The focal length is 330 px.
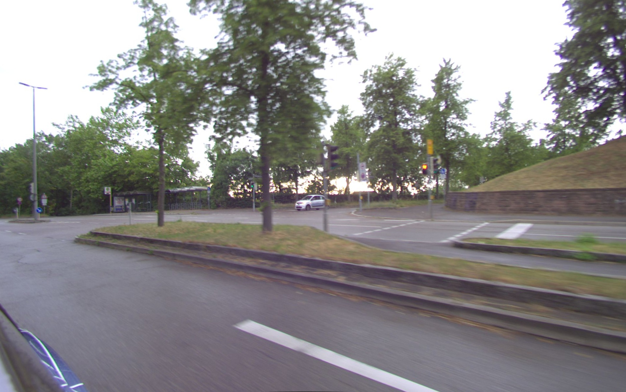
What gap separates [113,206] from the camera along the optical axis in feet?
154

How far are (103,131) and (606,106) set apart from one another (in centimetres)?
5495

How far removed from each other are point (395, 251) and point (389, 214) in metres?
15.6

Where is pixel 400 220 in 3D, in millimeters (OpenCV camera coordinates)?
(5223, 1371, 18352)

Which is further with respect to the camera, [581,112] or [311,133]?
[581,112]

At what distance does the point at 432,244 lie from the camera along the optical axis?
10.0 meters

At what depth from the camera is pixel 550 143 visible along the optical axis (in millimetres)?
40999

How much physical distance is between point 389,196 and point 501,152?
16194 mm

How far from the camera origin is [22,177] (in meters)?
48.8

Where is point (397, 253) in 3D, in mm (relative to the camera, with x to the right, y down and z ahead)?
(2127, 1335, 7696)

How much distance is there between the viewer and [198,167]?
1875 inches

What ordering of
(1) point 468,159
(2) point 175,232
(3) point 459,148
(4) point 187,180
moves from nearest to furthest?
(2) point 175,232, (3) point 459,148, (1) point 468,159, (4) point 187,180

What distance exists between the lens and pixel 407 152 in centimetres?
2932

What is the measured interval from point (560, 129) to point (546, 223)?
34666 mm

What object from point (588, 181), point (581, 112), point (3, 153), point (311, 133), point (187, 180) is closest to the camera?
point (311, 133)

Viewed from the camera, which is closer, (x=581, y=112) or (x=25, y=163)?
(x=581, y=112)

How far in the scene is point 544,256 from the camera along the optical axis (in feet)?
20.5

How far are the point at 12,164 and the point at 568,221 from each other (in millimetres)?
64777

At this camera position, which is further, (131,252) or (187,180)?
(187,180)

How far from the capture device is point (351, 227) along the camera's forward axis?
1562 cm

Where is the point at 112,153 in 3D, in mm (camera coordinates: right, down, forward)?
(-26894, -5550, 44722)

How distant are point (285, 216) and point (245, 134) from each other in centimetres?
1826

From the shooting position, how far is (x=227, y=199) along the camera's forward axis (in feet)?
131
